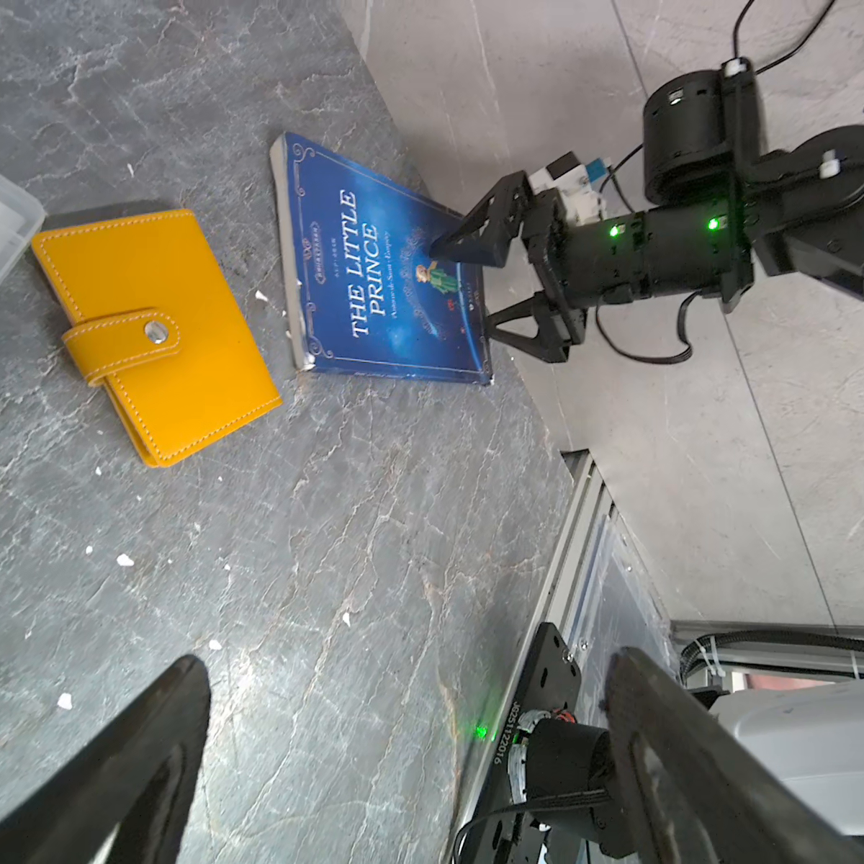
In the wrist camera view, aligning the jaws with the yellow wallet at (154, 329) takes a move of 12 centimetres to the left and 2 centimetres up.
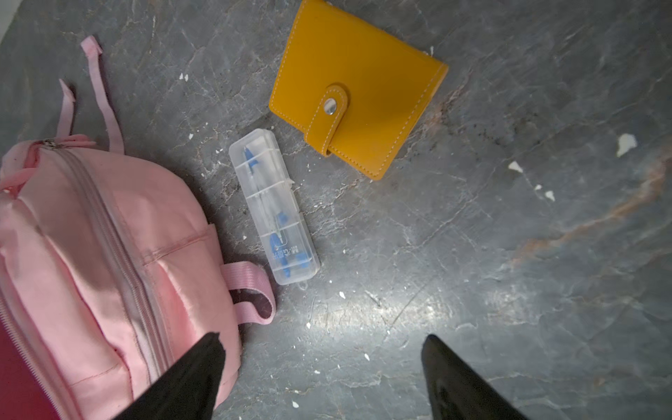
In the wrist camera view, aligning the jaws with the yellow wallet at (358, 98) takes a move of 3 centimetres to the right and 8 centimetres up.
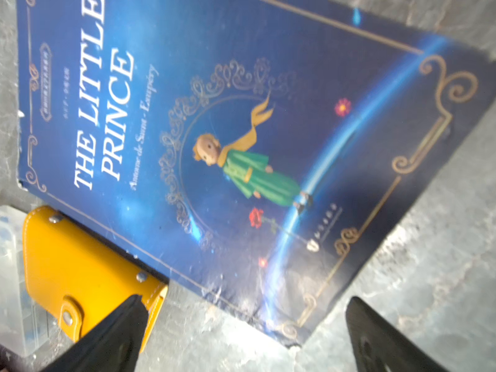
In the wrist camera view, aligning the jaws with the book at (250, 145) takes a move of 0 centimetres to the right and 6 centimetres up.
